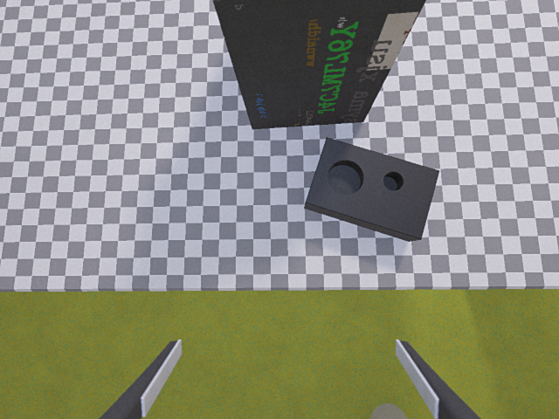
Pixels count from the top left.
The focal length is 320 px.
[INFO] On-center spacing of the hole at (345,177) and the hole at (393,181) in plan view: 31 mm
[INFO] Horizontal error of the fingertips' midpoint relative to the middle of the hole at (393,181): 112 mm
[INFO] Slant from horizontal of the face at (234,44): 90 degrees
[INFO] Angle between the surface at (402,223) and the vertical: 90 degrees
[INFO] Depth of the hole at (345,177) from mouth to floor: 11 mm
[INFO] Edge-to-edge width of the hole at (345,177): 24 mm
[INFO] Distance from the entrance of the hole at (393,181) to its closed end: 13 mm
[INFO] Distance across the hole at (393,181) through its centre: 13 mm
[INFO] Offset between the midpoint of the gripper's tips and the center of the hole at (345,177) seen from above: 99 mm
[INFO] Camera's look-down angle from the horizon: 80 degrees
